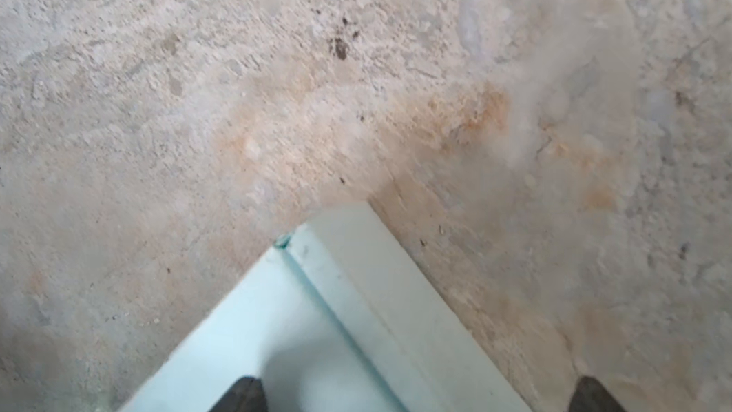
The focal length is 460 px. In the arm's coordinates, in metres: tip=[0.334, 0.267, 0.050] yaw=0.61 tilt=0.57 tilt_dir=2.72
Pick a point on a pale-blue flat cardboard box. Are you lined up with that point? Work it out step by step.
Pale-blue flat cardboard box: pixel (343, 340)
Where the gripper would land: (401, 406)
Gap right in the picture ≈ -0.011 m
Gap up in the picture ≈ 0.012 m
Picture right, in the arm's axes = (cos(yaw), sin(yaw)) = (cos(0.61), sin(0.61)) = (0.820, 0.573)
Picture up, in the arm's axes = (-sin(yaw), cos(yaw)) = (-0.573, 0.820)
Move = gap right × picture right + gap up × picture up = -0.011 × (0.820, 0.573) + 0.012 × (-0.573, 0.820) = (-0.016, 0.004) m
New position = tip + move = (0.334, 0.267) + (-0.016, 0.004) = (0.318, 0.271) m
Length of the move = √((-0.016)² + 0.004²) = 0.016 m
Lined up (within 0.02 m)? 0.016 < 0.02, so yes
